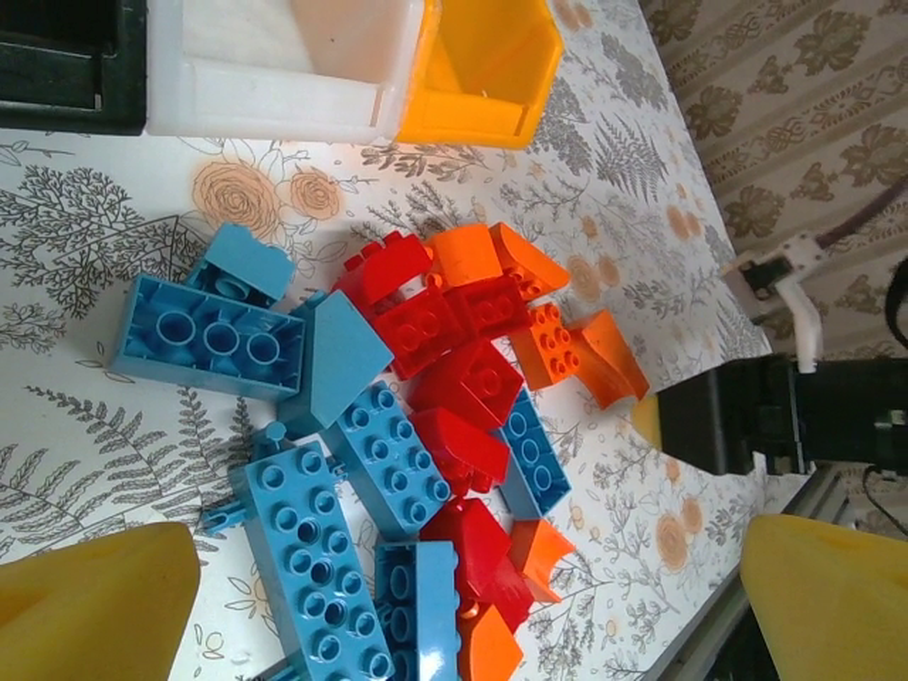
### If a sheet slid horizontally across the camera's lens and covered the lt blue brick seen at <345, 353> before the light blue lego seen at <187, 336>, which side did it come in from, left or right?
Right

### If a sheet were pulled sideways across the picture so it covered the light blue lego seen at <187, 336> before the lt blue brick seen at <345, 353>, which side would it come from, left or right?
Left

